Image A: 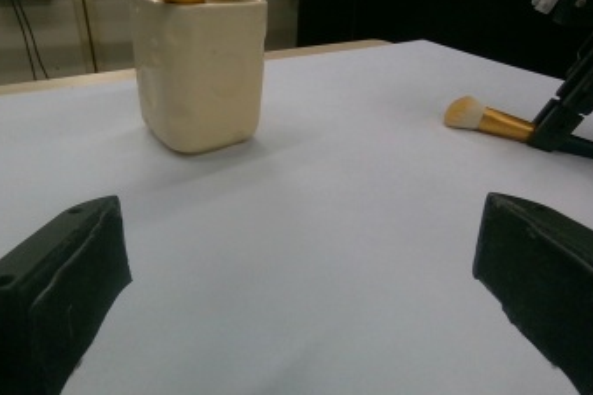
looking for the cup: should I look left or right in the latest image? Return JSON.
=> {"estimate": "left"}
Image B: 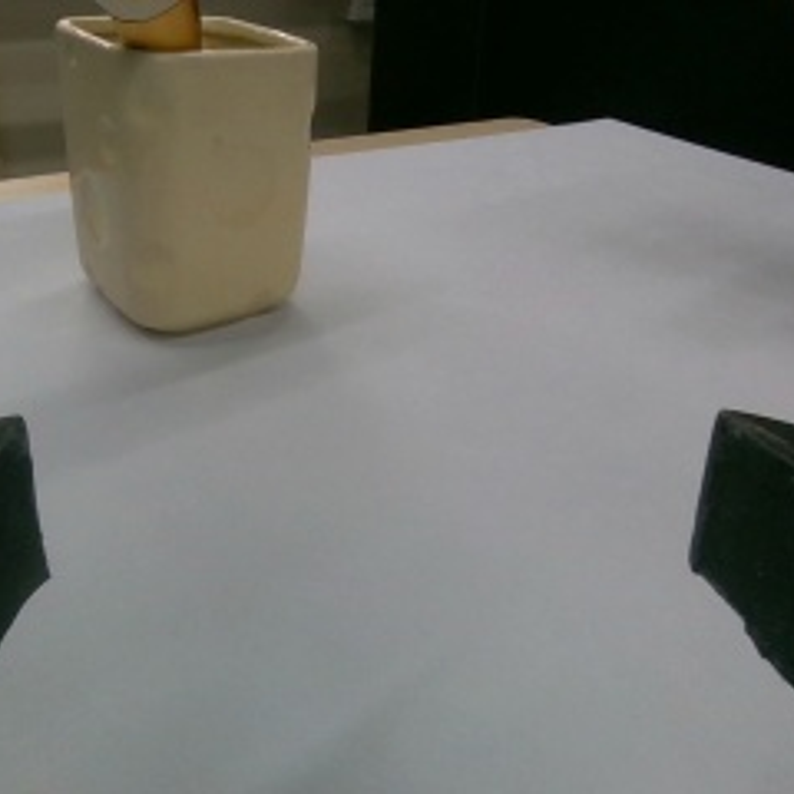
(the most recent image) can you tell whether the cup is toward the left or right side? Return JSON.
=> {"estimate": "left"}
